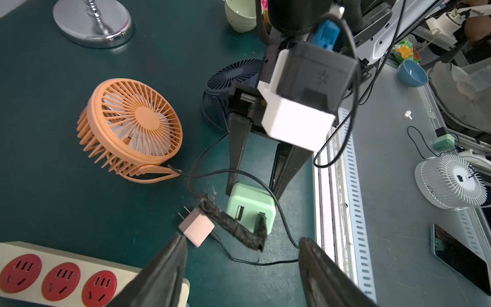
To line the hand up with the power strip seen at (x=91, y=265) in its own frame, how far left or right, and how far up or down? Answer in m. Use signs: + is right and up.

[-0.197, -0.139]

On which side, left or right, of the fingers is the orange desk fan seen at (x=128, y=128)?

left

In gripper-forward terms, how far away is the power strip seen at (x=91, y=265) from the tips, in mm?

72

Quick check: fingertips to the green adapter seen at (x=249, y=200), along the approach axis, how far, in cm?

4.8

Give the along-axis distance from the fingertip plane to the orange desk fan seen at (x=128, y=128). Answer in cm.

15.2

